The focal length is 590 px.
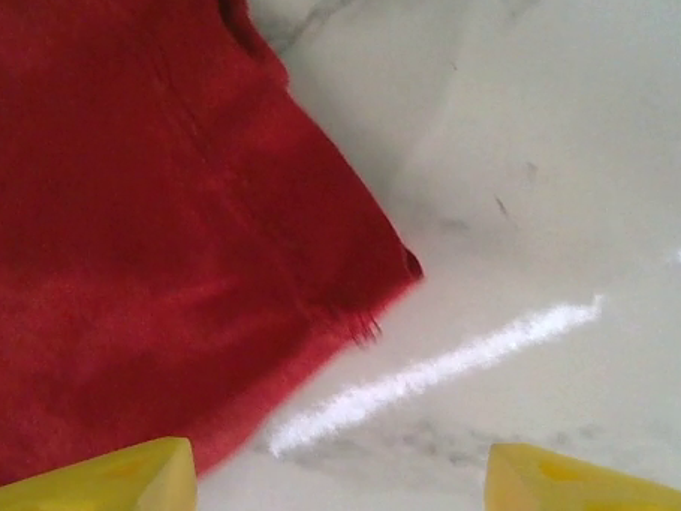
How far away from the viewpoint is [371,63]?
11.9 cm

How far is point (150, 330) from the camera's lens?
151 millimetres

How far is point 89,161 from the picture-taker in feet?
0.457

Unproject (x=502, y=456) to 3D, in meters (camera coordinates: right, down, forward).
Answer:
(0.024, 0.029, 0.086)

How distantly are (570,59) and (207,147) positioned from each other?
0.077 metres

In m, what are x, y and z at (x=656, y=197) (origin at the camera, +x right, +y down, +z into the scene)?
(0.062, -0.011, 0.115)

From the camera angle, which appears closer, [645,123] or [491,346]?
[645,123]

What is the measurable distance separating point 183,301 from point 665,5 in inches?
4.69

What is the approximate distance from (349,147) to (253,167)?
0.022 metres

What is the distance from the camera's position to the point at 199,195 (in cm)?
13.5

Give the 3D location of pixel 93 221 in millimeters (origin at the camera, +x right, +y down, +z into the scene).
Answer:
(-61, -9, 145)

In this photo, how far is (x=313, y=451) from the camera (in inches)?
6.18

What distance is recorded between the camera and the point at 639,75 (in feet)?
0.355

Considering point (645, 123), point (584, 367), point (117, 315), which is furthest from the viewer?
point (117, 315)

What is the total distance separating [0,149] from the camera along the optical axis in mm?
144

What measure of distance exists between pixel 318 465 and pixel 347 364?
3.3 cm

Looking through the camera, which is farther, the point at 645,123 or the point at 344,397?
the point at 344,397

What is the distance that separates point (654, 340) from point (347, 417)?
73 millimetres

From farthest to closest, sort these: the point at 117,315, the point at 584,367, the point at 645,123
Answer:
the point at 117,315, the point at 584,367, the point at 645,123

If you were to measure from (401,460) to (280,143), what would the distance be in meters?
0.086

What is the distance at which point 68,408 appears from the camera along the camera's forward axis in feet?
0.552

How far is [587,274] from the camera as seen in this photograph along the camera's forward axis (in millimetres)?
124
